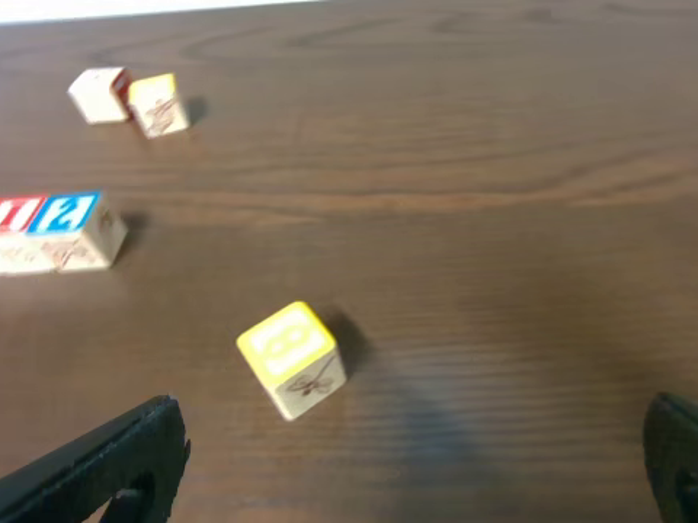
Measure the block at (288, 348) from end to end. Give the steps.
True span ≈ 4.0 cm
Endpoints: (269, 318), (321, 398)
Apparent span = √((321 - 269)² + (398 - 318)²) = 95 px
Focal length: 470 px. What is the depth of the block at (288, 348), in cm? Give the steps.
Distance = focal length × true span / apparent span = 470 × 4.0 / 95 = 19.8 cm
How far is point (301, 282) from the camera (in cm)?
24.4
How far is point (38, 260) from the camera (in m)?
0.250
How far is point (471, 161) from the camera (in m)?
0.302
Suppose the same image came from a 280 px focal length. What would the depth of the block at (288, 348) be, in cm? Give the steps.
Distance = focal length × true span / apparent span = 280 × 4.0 / 95 = 11.8 cm
